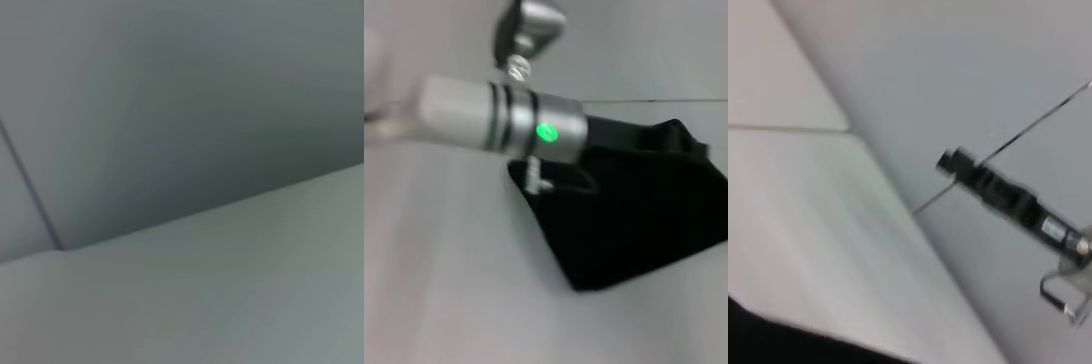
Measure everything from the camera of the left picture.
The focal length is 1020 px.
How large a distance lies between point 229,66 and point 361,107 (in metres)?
0.129

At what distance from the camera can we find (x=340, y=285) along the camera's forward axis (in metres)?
0.730

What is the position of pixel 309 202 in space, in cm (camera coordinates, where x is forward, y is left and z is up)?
(91.4, -11.4, -1.8)

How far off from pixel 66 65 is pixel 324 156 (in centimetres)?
26.1

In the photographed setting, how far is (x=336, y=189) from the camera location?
917mm

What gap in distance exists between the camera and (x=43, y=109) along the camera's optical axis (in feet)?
3.338

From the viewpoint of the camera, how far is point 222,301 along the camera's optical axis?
2.587ft

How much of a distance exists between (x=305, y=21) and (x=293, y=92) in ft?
0.230

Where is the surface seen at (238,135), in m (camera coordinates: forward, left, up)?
(0.982, -0.053, 0.044)

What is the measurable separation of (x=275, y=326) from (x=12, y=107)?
1.389ft

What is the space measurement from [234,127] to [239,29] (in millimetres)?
98

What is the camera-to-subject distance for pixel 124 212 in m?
1.048

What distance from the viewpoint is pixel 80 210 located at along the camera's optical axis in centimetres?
105.9

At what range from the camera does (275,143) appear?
977 millimetres

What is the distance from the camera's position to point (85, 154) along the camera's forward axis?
3.376 ft

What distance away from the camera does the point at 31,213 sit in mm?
1074

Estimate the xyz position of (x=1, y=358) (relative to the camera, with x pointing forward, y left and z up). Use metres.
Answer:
(0.873, 0.149, -0.146)

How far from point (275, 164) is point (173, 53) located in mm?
145
